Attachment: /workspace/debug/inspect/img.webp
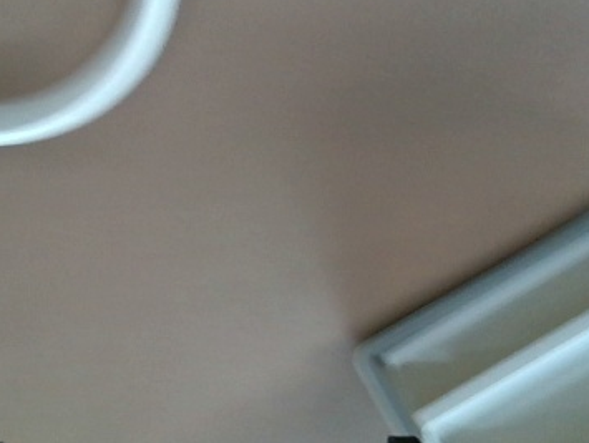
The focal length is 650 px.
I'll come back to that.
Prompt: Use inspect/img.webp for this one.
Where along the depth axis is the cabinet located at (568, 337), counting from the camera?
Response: 16.7 inches.

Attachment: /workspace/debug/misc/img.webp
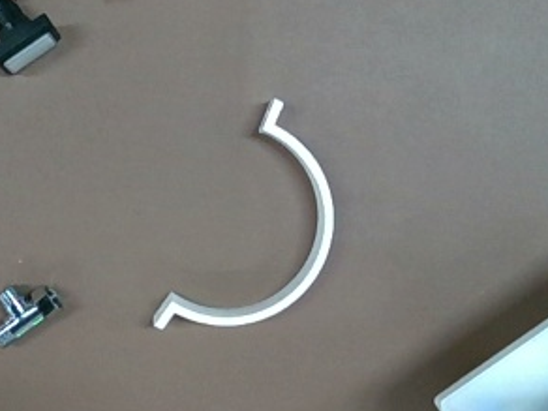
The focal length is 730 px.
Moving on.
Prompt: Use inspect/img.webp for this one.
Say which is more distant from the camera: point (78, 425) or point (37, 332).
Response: Point (78, 425).

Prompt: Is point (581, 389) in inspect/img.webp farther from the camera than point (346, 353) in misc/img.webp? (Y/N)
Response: N.

